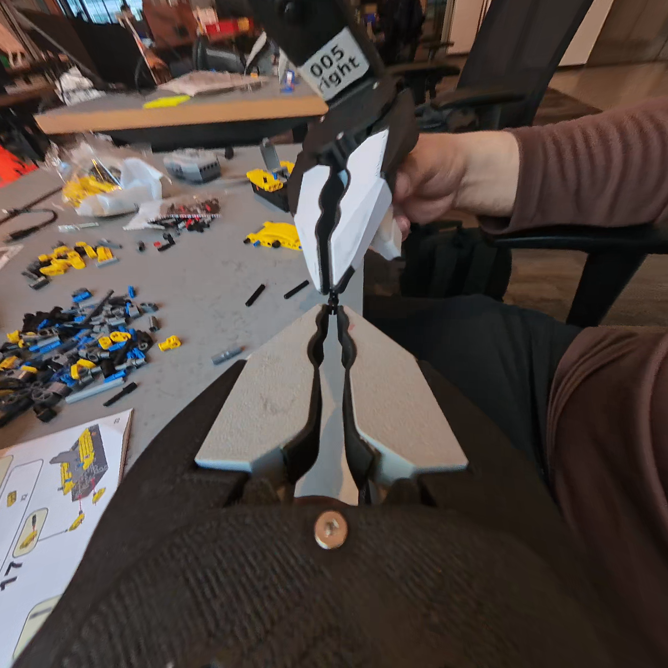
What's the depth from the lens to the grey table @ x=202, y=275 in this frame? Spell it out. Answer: Thirty-one centimetres.
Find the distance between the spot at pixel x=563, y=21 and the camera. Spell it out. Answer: Seventy-three centimetres.
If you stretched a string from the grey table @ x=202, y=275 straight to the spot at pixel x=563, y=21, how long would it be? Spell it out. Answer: One hundred fourteen centimetres.
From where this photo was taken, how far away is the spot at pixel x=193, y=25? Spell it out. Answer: Two hundred ninety-five centimetres.
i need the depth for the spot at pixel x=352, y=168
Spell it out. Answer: Seventeen centimetres.
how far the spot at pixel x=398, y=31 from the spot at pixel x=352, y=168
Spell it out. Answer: Three hundred fifteen centimetres.
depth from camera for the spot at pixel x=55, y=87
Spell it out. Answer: One hundred sixty-seven centimetres.
